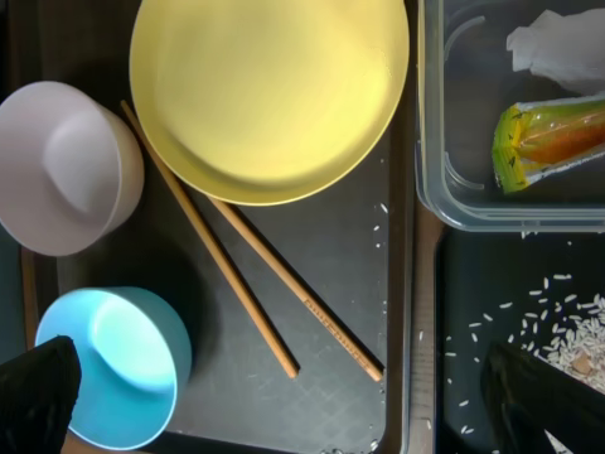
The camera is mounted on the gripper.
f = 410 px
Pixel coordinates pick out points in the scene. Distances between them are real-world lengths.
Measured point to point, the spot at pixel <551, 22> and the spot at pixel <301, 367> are 25.6 cm apart.
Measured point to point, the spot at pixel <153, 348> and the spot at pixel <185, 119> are 18.0 cm apart.
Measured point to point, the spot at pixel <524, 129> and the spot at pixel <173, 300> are 26.1 cm apart.
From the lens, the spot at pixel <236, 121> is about 28.2 cm away.
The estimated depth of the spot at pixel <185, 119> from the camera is 28.9 cm.
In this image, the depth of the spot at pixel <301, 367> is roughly 29.6 cm.
